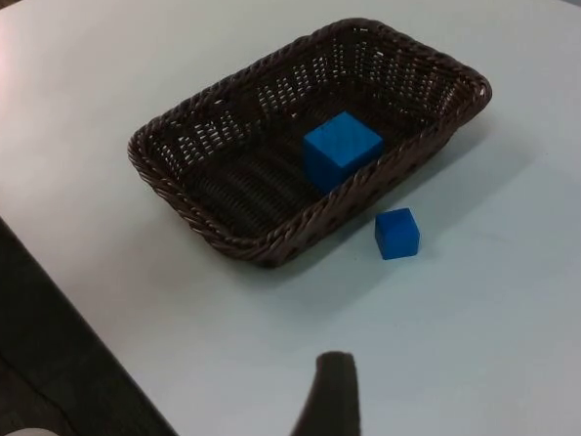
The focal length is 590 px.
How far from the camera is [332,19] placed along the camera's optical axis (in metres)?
0.766

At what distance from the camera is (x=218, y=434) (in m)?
0.408

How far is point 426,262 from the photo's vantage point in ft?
1.616

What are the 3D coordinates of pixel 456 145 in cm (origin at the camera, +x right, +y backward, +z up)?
(16.3, -58.7, 7.2)

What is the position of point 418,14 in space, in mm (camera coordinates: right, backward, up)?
(160, -756, 255)

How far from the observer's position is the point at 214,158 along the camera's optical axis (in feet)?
1.896

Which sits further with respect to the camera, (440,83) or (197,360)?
(440,83)

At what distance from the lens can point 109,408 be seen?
120.4 centimetres

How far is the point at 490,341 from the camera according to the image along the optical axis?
0.438m

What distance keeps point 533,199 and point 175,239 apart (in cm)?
32.0

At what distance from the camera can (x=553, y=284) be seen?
46.7 cm

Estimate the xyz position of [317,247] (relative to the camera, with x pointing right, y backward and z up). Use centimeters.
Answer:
(2.4, -51.3, -2.6)

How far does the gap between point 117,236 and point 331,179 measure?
0.658ft

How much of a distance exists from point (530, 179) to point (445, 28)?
0.877ft

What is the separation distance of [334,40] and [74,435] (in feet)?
3.098

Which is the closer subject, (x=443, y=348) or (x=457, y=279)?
(x=443, y=348)

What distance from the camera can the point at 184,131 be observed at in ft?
1.813

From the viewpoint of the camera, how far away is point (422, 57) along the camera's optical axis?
577mm

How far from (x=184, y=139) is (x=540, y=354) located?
351 millimetres

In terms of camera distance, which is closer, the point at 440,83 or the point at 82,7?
the point at 440,83

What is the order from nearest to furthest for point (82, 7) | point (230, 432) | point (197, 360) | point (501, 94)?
1. point (230, 432)
2. point (197, 360)
3. point (501, 94)
4. point (82, 7)

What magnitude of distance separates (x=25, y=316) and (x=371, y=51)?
43.42 inches

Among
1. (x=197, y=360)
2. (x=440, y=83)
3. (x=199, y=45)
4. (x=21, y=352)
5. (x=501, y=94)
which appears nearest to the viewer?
(x=197, y=360)
